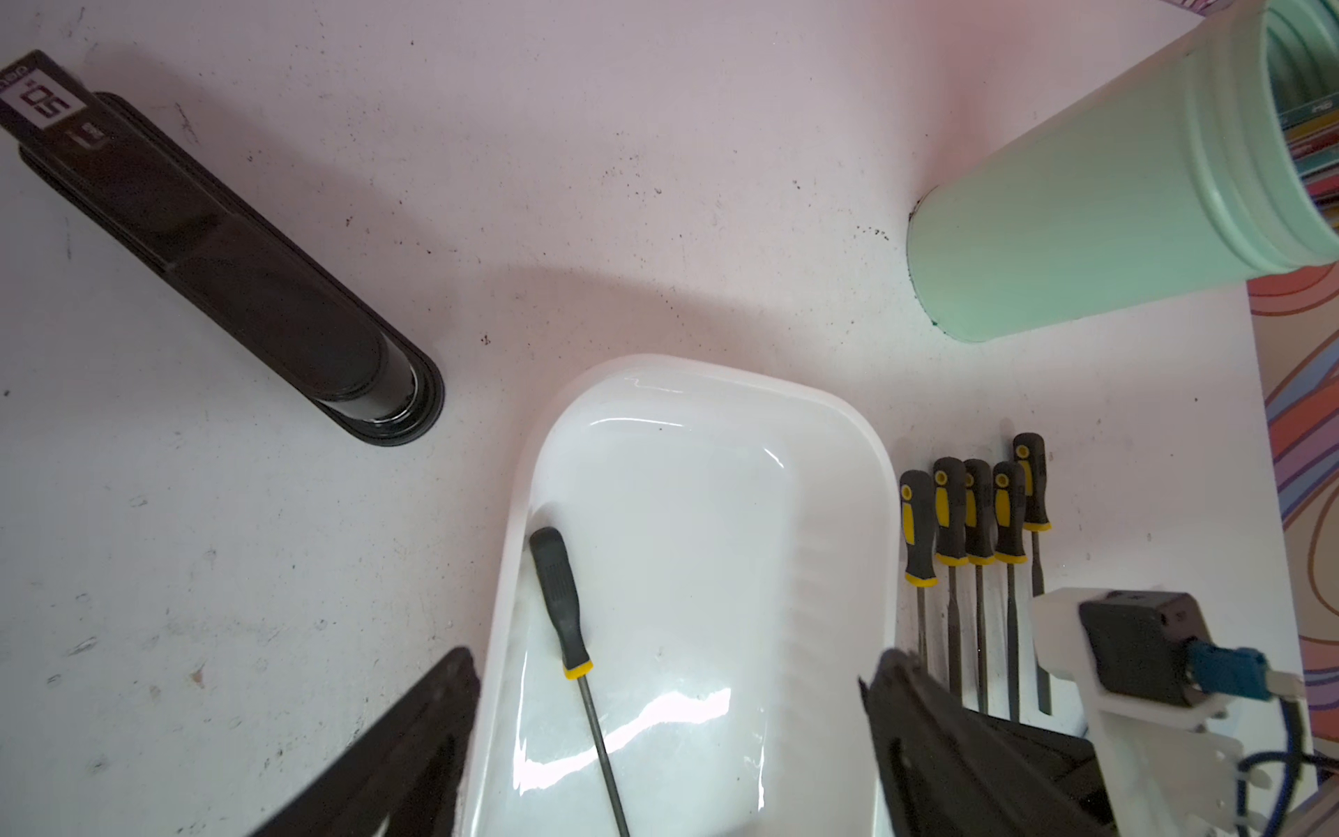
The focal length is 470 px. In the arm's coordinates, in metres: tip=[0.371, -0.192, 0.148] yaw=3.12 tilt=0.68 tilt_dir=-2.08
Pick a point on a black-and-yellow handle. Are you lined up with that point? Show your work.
Black-and-yellow handle: pixel (546, 542)
Going straight down, the gripper lands at: (573, 561)
Error right in the image ≈ -0.013 m
Error up in the image ≈ 0.011 m
Image right, in the arm's axes = (cos(yaw), sin(yaw)) = (cos(3.12), sin(3.12)) = (-1.000, 0.022)
Image up, in the arm's axes = (-sin(yaw), cos(yaw)) = (-0.022, -1.000)
Move = error right × image right + error up × image up = -0.013 × (-1.000, 0.022) + 0.011 × (-0.022, -1.000) = (0.013, -0.011) m
New position = tip + move = (0.371, -0.192) + (0.013, -0.011) = (0.384, -0.203) m
Distance to move = √(0.013² + (-0.011)²) = 0.017 m
Lined up (within 0.02 m)? 0.017 < 0.02, so yes
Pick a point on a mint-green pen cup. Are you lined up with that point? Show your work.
Mint-green pen cup: pixel (1146, 199)
Going straight down, the gripper lands at: (573, 561)
Error right in the image ≈ 0.216 m
Error up in the image ≈ 0.144 m
Image right, in the arm's axes = (cos(yaw), sin(yaw)) = (cos(3.12), sin(3.12)) = (-1.000, 0.022)
Image up, in the arm's axes = (-sin(yaw), cos(yaw)) = (-0.022, -1.000)
Move = error right × image right + error up × image up = 0.216 × (-1.000, 0.022) + 0.144 × (-0.022, -1.000) = (-0.219, -0.139) m
New position = tip + move = (0.371, -0.192) + (-0.219, -0.139) = (0.152, -0.331) m
Distance to move = √((-0.219)² + (-0.139)²) = 0.259 m
Lined up (within 0.02 m)? 0.259 ≥ 0.02, so no
